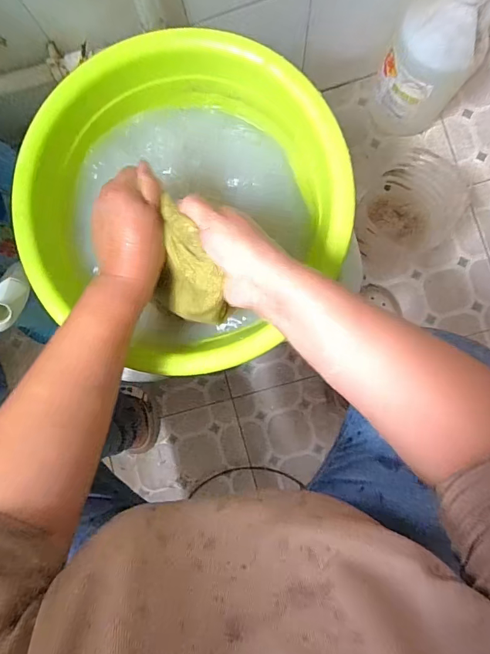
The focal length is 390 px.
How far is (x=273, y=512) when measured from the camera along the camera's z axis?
11.26 inches

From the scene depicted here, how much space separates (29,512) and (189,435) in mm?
590

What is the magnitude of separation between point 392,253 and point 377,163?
20.5 centimetres

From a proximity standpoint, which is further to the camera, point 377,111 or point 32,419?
point 377,111

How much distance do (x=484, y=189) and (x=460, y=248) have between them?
0.133 metres

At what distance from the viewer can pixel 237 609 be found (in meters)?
0.236

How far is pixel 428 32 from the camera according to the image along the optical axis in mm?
610

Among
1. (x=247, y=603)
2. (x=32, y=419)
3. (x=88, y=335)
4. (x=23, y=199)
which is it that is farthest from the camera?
(x=23, y=199)

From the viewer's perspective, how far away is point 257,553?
26.3cm

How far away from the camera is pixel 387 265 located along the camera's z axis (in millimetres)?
831

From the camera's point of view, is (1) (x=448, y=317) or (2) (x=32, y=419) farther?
(1) (x=448, y=317)

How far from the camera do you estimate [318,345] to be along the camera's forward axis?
30.5 centimetres

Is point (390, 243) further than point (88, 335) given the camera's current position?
Yes

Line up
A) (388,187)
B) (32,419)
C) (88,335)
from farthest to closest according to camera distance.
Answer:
(388,187), (88,335), (32,419)

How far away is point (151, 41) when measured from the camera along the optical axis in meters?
0.384

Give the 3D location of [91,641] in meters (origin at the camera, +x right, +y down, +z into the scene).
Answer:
(-0.079, 0.162, 0.205)

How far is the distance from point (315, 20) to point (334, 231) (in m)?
0.499

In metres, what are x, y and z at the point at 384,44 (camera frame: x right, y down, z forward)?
(0.271, -0.552, 0.762)

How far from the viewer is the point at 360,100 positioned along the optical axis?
2.781 ft

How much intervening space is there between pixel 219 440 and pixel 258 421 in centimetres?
9.5

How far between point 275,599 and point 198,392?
0.630 metres

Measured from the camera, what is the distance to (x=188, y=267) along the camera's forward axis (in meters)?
0.344

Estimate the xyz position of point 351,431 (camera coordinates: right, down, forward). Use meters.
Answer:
(0.114, 0.112, 0.435)
